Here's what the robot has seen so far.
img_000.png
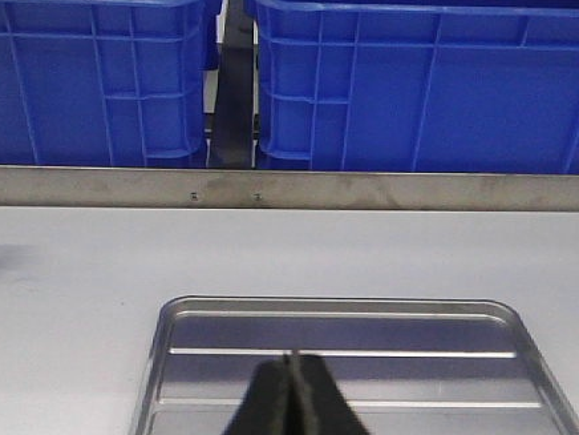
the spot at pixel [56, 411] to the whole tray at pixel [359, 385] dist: 170 millimetres
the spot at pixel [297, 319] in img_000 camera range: 437 millimetres
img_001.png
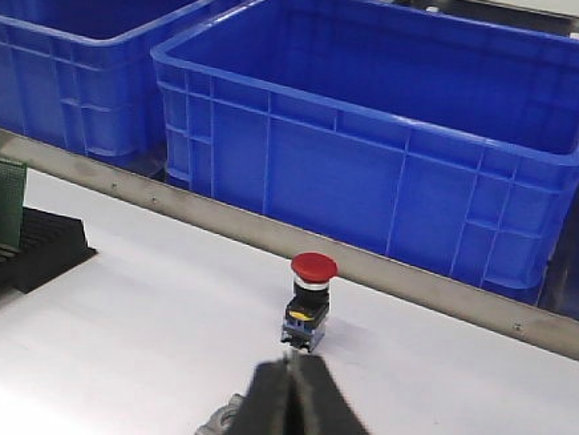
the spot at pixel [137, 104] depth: 754 millimetres
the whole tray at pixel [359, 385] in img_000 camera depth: 381 millimetres
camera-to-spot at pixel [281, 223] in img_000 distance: 565 millimetres
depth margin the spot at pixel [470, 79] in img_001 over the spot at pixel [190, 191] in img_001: 115 millimetres
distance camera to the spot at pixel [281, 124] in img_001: 627 millimetres
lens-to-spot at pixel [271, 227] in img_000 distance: 557 millimetres
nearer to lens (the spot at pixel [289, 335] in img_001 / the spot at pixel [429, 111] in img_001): the spot at pixel [289, 335] in img_001
